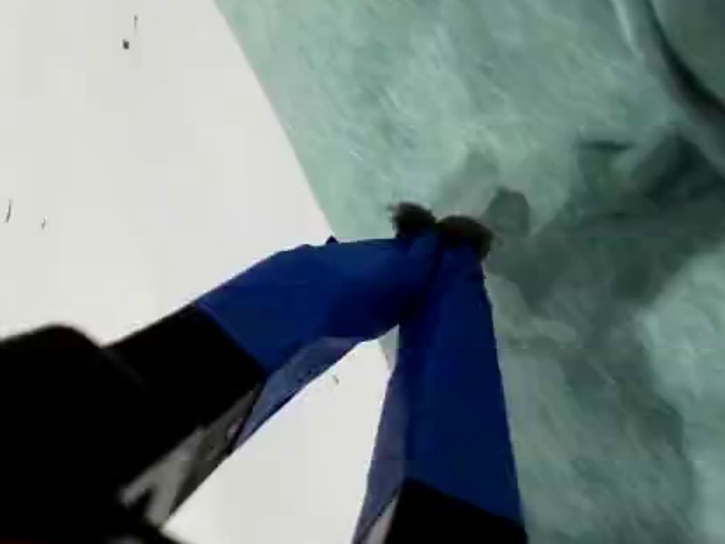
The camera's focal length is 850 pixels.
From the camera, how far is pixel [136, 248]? 27.5 centimeters
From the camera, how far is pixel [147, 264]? 27.2 centimeters
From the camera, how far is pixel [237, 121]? 24.3 centimeters
